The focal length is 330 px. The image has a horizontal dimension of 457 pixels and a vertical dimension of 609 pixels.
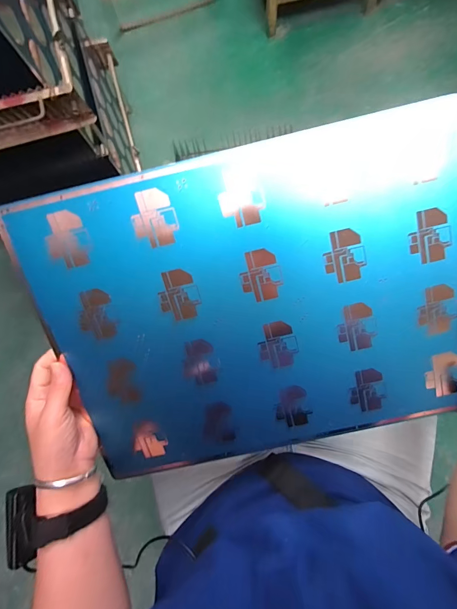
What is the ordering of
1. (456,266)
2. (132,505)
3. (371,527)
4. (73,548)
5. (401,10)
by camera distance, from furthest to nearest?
(401,10) > (132,505) > (73,548) > (456,266) > (371,527)

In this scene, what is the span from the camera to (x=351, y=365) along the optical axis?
13.95 inches

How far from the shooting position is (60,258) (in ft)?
1.143

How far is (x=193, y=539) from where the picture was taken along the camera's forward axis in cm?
39.1

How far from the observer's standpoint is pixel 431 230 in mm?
302

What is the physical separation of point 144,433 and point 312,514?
0.678 ft

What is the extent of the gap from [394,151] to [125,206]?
0.848ft

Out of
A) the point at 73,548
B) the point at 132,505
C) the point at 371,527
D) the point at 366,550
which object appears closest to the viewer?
the point at 366,550

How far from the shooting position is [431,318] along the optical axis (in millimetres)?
328

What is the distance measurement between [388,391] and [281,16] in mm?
1282

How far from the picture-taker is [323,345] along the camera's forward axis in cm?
35.0

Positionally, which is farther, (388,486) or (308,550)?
(388,486)

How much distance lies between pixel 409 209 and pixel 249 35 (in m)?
1.134

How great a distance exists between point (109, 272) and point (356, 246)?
0.253 m

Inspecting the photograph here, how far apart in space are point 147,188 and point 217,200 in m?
0.067

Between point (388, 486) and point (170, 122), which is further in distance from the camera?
point (170, 122)

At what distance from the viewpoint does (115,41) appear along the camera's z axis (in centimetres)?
118.5

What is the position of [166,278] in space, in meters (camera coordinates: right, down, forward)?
(-0.060, -0.029, 0.345)

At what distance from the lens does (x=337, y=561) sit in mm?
246

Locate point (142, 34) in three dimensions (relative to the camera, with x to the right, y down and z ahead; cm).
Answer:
(-30.2, -97.9, 117.9)

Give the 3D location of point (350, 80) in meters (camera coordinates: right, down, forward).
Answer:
(0.440, -0.807, 1.087)

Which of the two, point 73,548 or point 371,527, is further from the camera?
point 73,548

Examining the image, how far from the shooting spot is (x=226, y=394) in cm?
38.2
